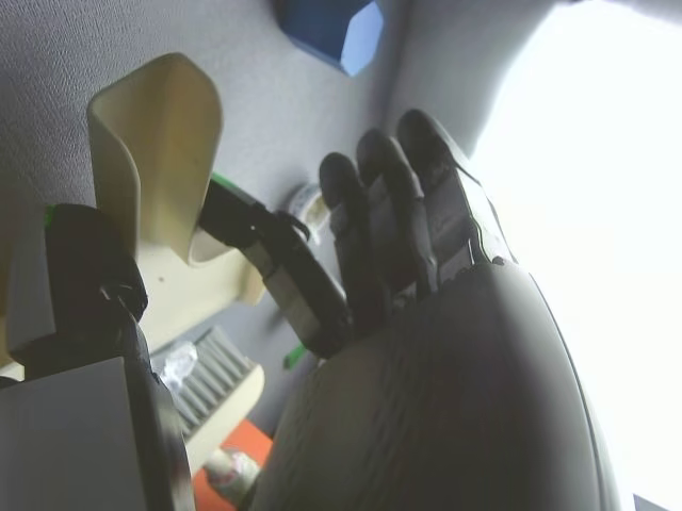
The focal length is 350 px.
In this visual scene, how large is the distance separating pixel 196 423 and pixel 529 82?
36.7 centimetres

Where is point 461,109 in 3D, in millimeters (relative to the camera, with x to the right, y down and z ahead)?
(77, -130, 279)

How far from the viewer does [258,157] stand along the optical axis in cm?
20.7

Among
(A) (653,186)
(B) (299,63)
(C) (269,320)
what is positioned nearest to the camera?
(B) (299,63)

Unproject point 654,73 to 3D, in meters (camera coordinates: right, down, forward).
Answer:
(0.181, -0.124, 0.214)

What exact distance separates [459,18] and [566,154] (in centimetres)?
13.2

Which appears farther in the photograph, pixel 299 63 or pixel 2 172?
pixel 299 63

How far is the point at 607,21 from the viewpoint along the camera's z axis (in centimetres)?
19.5

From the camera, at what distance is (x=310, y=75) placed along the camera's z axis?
20.5 cm

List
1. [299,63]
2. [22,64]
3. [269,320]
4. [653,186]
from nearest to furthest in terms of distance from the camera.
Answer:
[22,64], [299,63], [653,186], [269,320]

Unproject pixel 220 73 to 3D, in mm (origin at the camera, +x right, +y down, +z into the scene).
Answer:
(-63, -86, 152)

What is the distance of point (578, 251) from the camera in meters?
0.34

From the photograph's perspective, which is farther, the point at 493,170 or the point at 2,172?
the point at 493,170

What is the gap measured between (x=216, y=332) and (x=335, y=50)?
214 mm

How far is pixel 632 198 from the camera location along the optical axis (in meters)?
0.28

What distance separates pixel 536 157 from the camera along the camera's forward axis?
0.958 ft

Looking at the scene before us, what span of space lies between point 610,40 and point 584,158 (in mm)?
89

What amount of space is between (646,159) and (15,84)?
350 mm

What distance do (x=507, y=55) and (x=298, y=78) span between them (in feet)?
0.48

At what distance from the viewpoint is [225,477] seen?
0.32m

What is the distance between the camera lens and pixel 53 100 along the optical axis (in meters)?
0.11

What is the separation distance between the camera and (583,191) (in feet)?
0.98

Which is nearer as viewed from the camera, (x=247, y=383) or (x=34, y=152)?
(x=34, y=152)
